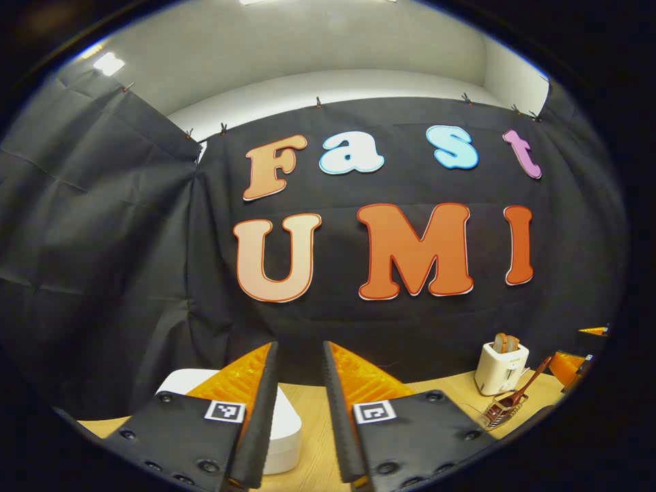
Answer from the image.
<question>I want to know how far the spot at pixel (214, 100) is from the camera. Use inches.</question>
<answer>roughly 50.7 inches</answer>
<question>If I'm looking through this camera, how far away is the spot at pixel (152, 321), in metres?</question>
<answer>roughly 0.597 metres</answer>
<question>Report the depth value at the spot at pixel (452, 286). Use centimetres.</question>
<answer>roughly 56.7 centimetres</answer>
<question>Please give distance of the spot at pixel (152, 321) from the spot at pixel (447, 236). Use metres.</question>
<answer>roughly 1.096 metres</answer>
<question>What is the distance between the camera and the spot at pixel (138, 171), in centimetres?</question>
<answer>roughly 63.5 centimetres</answer>
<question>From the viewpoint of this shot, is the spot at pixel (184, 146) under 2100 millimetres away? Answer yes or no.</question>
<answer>yes</answer>
